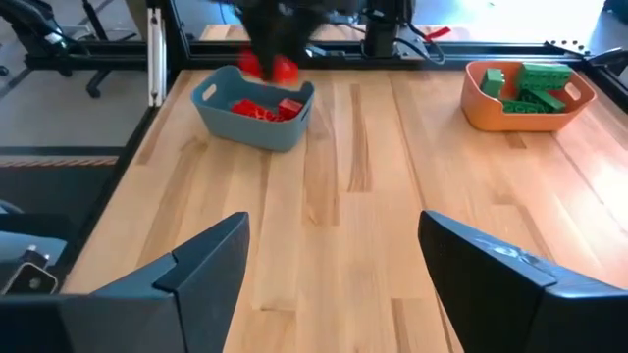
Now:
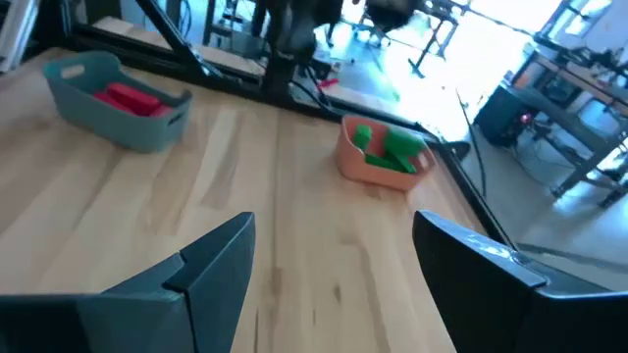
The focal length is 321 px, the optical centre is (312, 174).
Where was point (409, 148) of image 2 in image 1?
[552, 81]
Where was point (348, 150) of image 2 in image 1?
[481, 102]
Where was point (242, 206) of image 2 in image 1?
[387, 184]
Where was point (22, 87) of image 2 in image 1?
[175, 116]
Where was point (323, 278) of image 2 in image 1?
hidden
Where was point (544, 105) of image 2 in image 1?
out of view
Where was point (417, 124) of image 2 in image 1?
[548, 44]
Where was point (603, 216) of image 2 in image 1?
out of view
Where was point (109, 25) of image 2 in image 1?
[212, 34]
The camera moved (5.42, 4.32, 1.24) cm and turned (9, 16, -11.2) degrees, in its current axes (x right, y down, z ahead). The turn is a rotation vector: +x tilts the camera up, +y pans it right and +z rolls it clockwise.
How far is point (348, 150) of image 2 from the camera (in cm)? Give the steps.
Same point in image 1: (481, 102)
Lens distortion: small
Without the rotation = (481, 102) rotated by (-9, -16, 11.2) degrees = (382, 180)
Disparity in x = 382 - 348 = 34 px
Pixels from centre = 382 - 312 = 70 px
Depth = (focal length × move right - pixels from centre × move ahead) / disparity = (321 × 5.42 - 70 × 1.24) / 34 = (1739.82 - 86.8) / 34 = 1653.02 / 34 = 48.6 cm
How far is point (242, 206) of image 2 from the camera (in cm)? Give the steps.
Same point in image 1: (387, 184)
Lens distortion: small
Without the rotation = (387, 184) rotated by (-9, -16, 11.2) degrees = (289, 240)
Disparity in x = 289 - 242 = 47 px
Pixels from centre = 289 - 312 = -23 px
Depth = (focal length × move right - pixels from centre × move ahead) / disparity = (321 × 5.42 - (-23) × 1.24) / 47 = (1739.82 - (-28.52)) / 47 = 1768.34 / 47 = 37.6 cm
